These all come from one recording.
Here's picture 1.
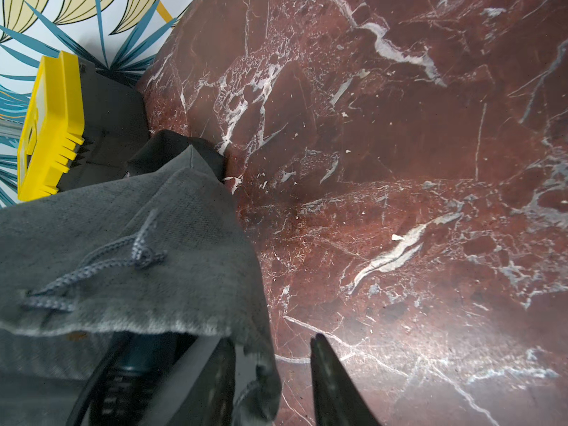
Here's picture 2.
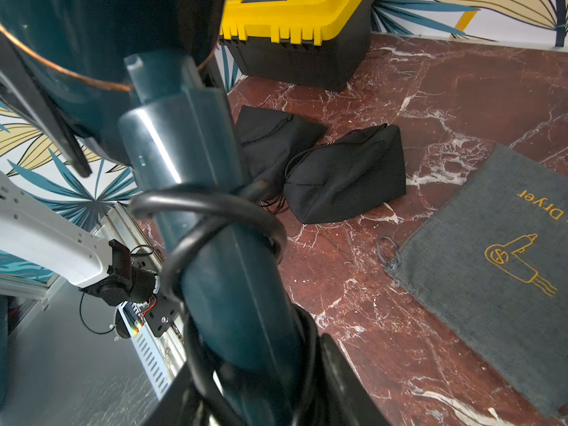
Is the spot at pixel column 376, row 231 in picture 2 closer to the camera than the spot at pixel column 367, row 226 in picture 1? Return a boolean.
False
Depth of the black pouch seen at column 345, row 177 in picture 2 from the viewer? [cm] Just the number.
34.9
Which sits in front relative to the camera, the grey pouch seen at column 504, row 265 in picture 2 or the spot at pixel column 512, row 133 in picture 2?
grey pouch seen at column 504, row 265 in picture 2
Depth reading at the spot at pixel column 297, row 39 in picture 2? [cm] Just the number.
45.7
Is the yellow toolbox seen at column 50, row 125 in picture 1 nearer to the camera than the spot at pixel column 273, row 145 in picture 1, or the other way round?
spot at pixel column 273, row 145 in picture 1
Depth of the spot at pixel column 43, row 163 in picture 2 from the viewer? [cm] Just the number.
50.6
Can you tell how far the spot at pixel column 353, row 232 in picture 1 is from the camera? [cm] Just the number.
27.1
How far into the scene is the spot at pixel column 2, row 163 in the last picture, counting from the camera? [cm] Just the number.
45.7
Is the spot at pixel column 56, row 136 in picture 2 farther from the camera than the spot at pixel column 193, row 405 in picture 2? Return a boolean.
True
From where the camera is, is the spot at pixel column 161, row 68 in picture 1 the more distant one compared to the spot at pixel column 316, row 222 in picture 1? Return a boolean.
True
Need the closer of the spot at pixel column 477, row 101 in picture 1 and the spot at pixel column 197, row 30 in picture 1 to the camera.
spot at pixel column 477, row 101 in picture 1
